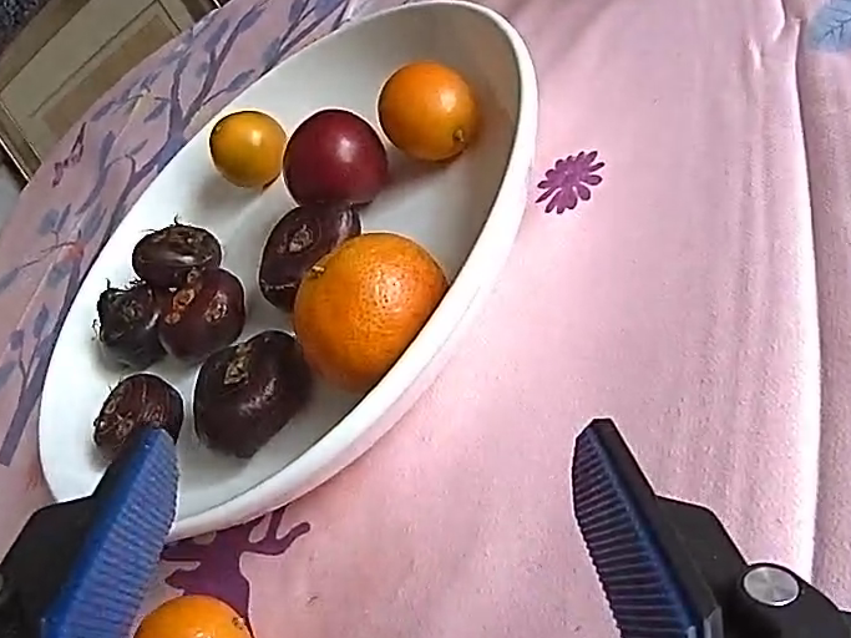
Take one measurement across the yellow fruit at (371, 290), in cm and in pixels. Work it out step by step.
Real size ~ 4.5 cm
Edges: (311, 367), (411, 241)
Size in the image = sqrt((411 - 311)**2 + (367 - 241)**2) = 161 px
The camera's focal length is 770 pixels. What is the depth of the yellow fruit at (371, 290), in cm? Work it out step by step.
Depth = focal length * real size / size in the image = 770 * 4.5 / 161 = 21.5 cm
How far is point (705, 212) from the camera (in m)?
0.203
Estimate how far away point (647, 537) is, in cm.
8.5
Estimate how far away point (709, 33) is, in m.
0.245
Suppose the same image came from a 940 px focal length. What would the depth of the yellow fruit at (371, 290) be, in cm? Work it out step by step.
Depth = focal length * real size / size in the image = 940 * 4.5 / 161 = 26.3 cm
